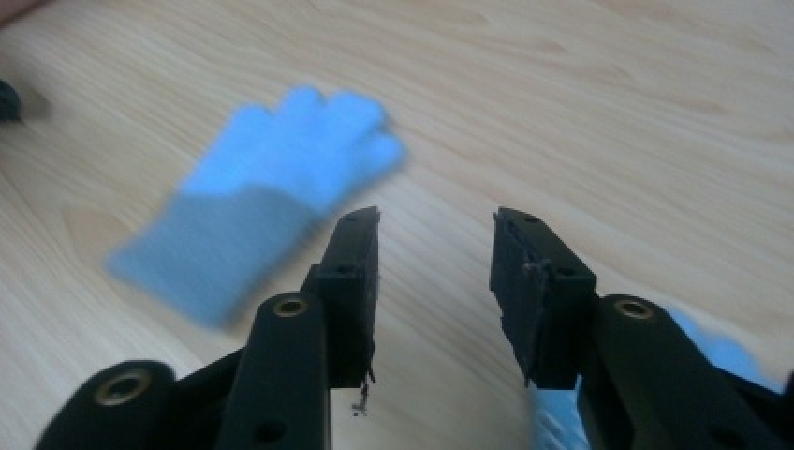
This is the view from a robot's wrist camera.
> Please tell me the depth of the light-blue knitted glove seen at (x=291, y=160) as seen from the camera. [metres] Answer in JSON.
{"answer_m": 0.189}
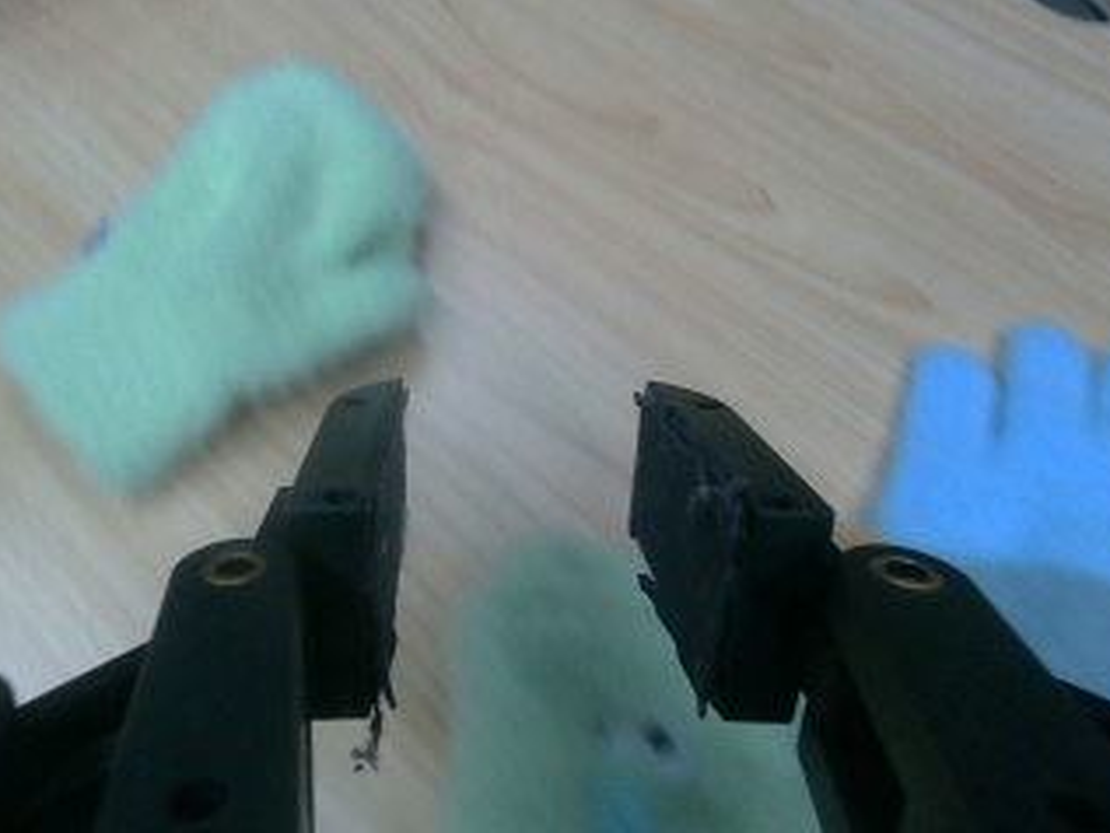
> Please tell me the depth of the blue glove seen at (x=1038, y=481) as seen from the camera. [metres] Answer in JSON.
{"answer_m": 0.173}
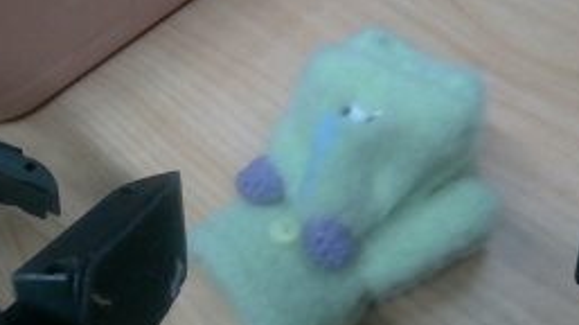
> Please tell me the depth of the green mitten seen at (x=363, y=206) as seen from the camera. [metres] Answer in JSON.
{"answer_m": 0.154}
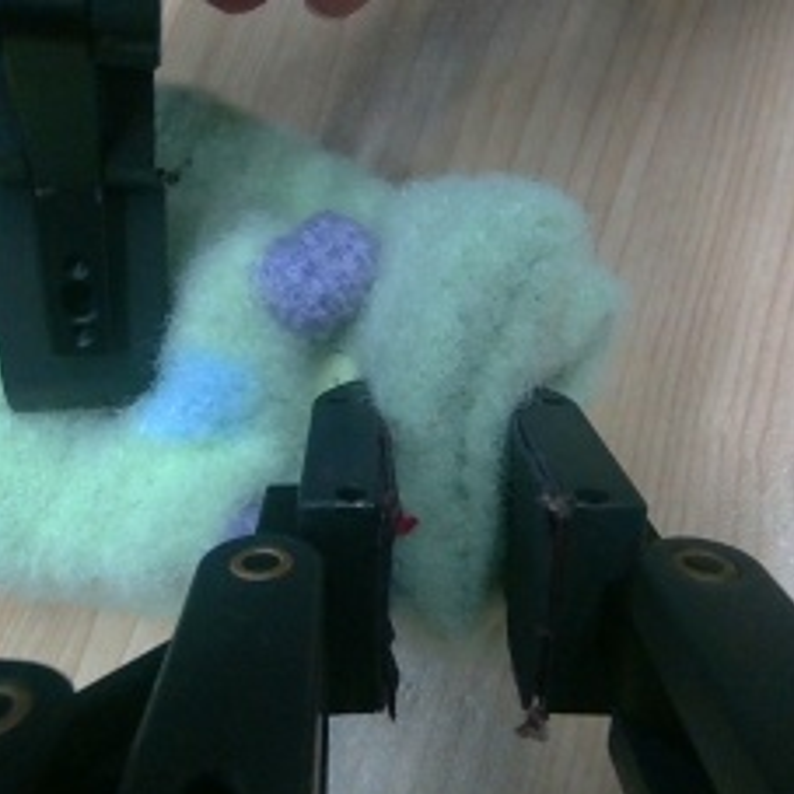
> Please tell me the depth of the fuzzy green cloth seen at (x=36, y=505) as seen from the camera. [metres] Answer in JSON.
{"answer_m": 0.107}
